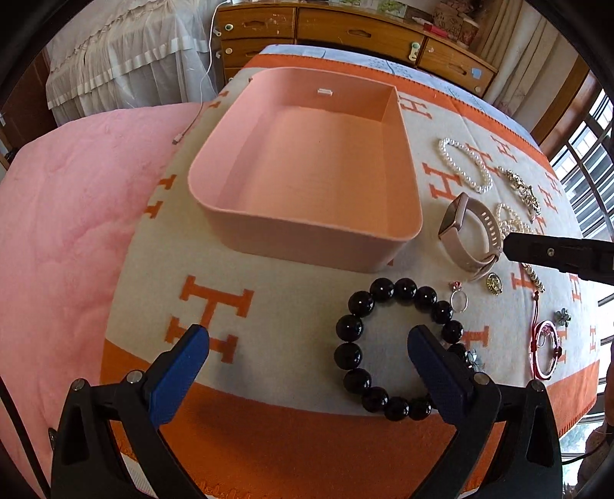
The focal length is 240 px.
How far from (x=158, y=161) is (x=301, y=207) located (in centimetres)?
34.7

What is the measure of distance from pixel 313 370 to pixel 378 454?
2.80 inches

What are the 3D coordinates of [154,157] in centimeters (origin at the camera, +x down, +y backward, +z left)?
(-19.1, -34.2, 28.1)

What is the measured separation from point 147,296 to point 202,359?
0.07 meters

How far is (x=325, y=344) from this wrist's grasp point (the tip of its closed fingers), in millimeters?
18

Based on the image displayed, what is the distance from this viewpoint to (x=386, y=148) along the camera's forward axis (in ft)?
0.60

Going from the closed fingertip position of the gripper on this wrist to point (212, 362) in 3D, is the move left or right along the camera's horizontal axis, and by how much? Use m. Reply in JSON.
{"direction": "left", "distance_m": 0.053}

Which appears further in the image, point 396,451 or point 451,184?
point 451,184

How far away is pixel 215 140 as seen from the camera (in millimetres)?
133

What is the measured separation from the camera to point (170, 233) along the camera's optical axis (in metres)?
0.15

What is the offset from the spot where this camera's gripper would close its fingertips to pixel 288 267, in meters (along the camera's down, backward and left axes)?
(-0.030, -0.013, 0.010)

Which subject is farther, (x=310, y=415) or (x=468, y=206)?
(x=468, y=206)

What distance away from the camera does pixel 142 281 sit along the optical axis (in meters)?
0.13

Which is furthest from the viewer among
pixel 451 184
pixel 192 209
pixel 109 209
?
pixel 109 209

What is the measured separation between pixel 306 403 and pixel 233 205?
0.444 ft

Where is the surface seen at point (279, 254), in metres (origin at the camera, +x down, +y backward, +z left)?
(-0.004, -0.138, 0.015)

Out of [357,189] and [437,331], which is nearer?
[437,331]

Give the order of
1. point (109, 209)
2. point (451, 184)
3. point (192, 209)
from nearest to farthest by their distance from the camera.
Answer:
1. point (192, 209)
2. point (451, 184)
3. point (109, 209)

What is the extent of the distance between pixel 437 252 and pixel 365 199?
0.07 m

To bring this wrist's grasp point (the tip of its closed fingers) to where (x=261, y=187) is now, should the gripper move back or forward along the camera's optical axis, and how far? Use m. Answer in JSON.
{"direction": "forward", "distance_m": 0.035}

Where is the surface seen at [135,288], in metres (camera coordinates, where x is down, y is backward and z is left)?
(0.019, -0.131, 0.117)

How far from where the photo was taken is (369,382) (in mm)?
111

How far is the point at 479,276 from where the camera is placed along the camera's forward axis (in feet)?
0.48

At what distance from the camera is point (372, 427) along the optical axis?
0.11 metres

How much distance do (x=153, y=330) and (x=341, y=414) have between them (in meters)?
0.12

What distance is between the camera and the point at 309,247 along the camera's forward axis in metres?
0.12

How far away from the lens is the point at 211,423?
104mm
